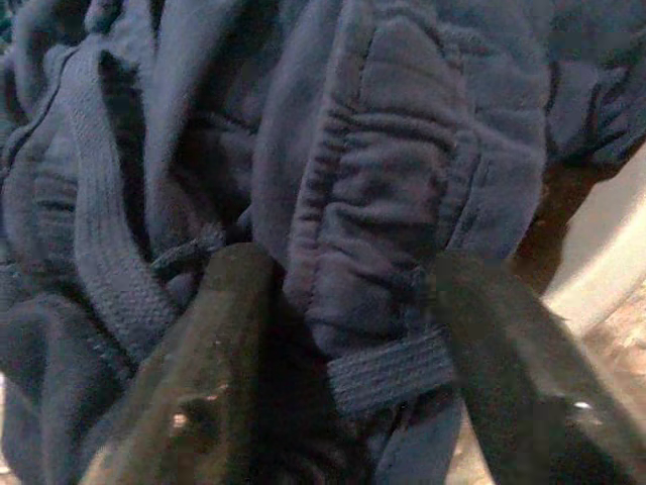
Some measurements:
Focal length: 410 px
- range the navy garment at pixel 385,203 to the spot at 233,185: 1.6 inches.
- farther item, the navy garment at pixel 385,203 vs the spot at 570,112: The spot at 570,112.
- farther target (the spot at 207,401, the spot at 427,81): The spot at 427,81.
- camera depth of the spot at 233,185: 4.3 inches.
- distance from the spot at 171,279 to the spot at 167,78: 2.0 inches.
